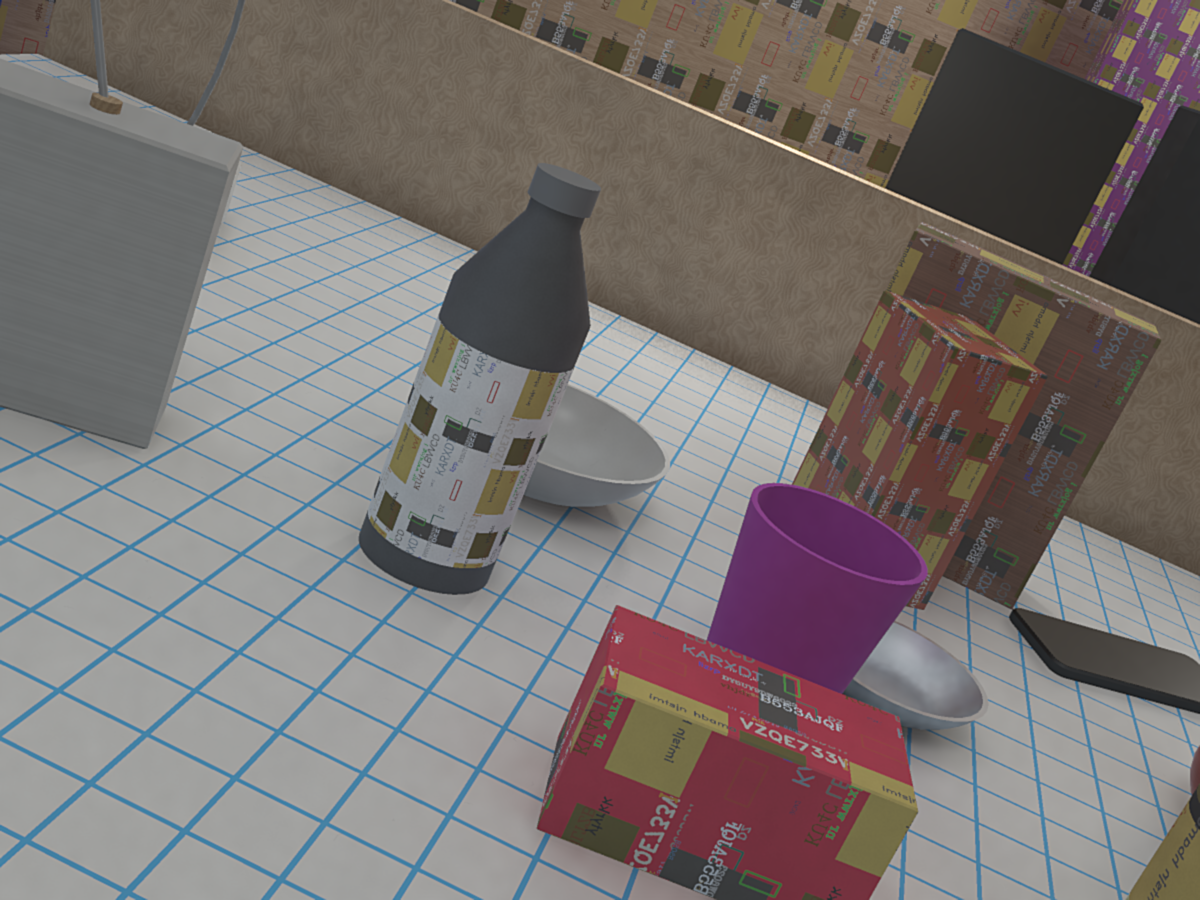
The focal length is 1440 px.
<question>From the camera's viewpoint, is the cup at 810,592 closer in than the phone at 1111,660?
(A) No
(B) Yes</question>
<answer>B</answer>
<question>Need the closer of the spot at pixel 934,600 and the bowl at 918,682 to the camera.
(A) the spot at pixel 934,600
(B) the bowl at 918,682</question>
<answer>B</answer>
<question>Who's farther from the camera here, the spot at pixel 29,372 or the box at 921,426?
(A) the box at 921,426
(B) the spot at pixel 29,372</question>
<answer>A</answer>
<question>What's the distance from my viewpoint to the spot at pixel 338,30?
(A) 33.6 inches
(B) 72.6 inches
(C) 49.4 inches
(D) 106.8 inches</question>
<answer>C</answer>
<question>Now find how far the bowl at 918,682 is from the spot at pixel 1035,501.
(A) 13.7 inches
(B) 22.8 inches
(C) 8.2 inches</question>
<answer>C</answer>
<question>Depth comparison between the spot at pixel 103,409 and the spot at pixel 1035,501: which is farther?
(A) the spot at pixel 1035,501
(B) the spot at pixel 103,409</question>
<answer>A</answer>
